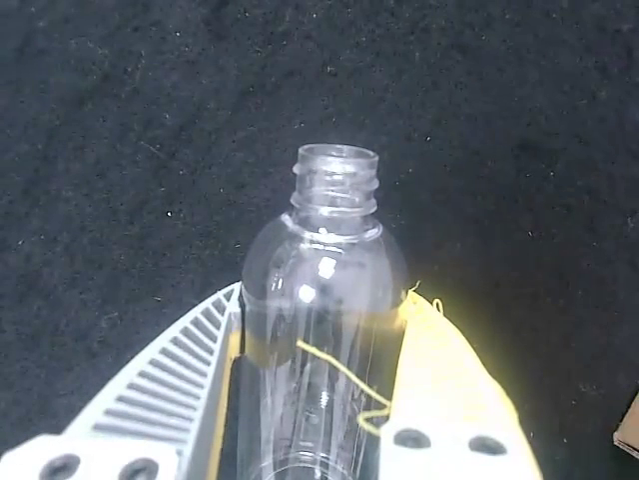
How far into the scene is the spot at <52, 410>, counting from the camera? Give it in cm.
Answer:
Looks like 15.1 centimetres.
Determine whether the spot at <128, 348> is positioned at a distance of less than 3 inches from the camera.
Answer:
No.
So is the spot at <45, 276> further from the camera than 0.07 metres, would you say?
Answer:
Yes.
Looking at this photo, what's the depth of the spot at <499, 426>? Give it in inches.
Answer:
Roughly 3.2 inches from the viewpoint.
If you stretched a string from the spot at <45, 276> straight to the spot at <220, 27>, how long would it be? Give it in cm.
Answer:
About 10.5 centimetres apart.
